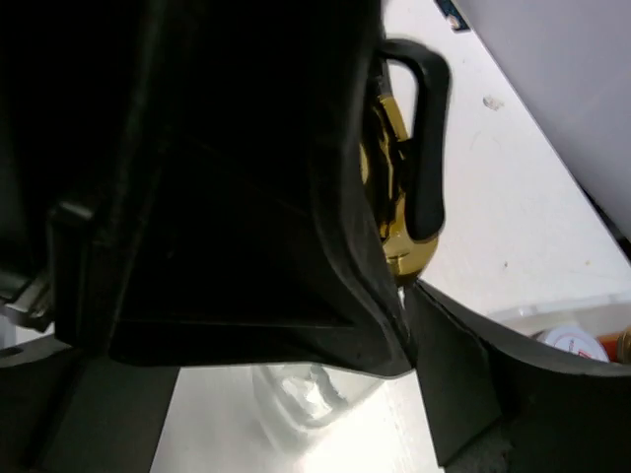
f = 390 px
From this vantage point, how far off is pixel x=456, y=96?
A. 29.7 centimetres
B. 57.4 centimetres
B. 57.4 centimetres
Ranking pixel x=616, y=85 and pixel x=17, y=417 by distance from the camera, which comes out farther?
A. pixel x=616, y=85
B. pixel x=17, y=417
A. pixel x=616, y=85
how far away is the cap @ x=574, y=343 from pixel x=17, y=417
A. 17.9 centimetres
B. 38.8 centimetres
B. 38.8 centimetres
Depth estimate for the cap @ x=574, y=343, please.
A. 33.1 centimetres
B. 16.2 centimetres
A. 33.1 centimetres
